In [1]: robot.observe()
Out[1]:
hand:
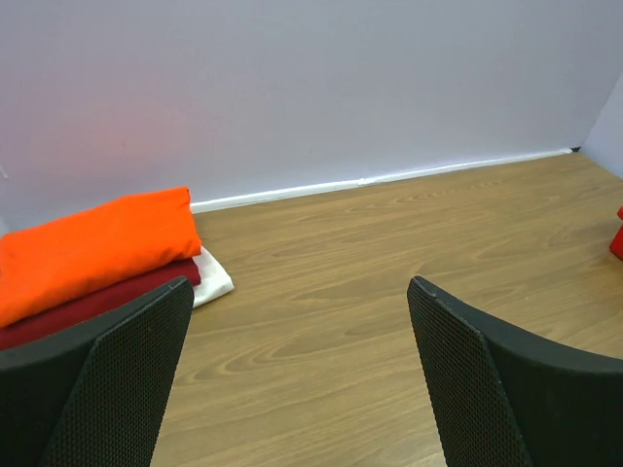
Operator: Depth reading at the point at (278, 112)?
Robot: 63.1 centimetres
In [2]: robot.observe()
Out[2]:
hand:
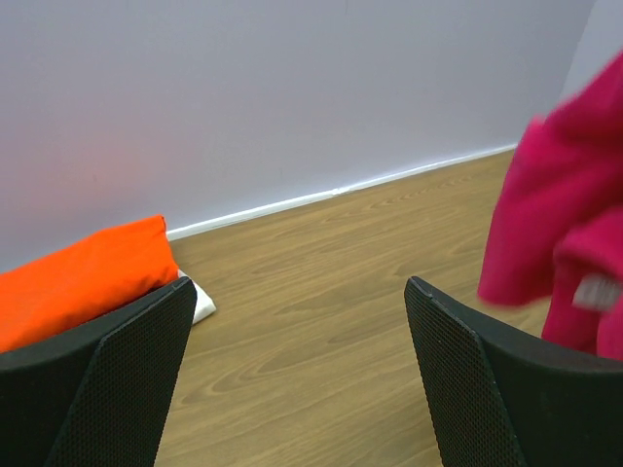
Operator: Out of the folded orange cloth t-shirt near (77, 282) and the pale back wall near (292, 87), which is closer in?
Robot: the folded orange cloth t-shirt
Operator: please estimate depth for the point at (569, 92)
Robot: 85.0 centimetres
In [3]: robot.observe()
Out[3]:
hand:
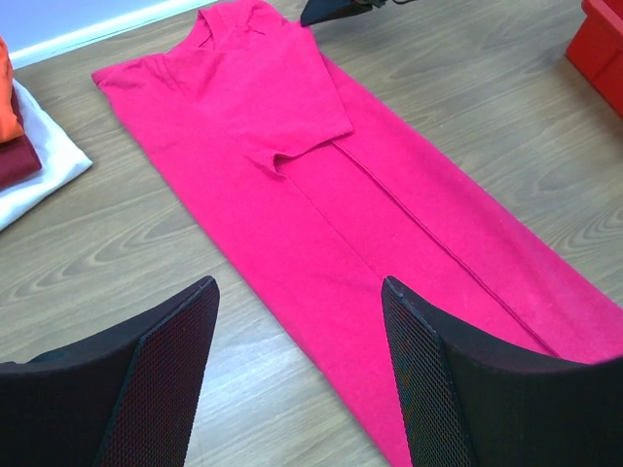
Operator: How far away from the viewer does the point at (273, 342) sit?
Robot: 37.1 centimetres
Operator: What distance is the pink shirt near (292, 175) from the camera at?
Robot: 43.1 centimetres
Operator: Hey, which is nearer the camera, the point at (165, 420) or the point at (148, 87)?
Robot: the point at (165, 420)
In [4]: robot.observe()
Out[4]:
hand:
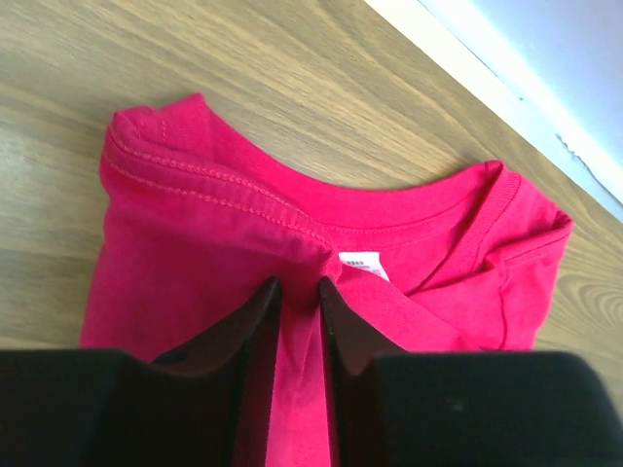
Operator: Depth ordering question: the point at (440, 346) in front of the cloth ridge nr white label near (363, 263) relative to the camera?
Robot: no
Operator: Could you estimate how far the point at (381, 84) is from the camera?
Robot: 16.0 centimetres
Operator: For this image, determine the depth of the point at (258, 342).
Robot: 8.9 centimetres
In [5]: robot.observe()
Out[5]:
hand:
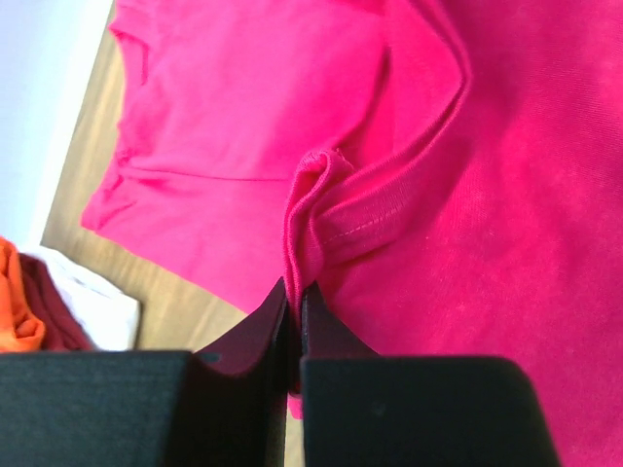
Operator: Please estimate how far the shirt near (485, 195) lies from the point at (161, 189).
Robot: 22.8 centimetres
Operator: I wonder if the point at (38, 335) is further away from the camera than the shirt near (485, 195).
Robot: yes
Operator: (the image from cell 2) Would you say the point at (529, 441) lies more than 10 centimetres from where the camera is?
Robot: no
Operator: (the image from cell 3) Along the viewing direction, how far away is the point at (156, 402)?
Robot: 9.3 centimetres
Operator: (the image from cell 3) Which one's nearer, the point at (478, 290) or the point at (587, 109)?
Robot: the point at (478, 290)
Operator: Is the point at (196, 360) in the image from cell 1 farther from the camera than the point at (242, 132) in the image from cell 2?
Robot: no
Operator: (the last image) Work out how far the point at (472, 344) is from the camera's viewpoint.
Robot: 16.6 centimetres
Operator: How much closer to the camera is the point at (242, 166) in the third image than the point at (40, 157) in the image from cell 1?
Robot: 13.5 centimetres
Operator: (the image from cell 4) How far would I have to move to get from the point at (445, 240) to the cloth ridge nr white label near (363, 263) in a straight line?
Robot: 5.0 centimetres
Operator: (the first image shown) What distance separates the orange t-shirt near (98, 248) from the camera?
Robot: 45.8 centimetres
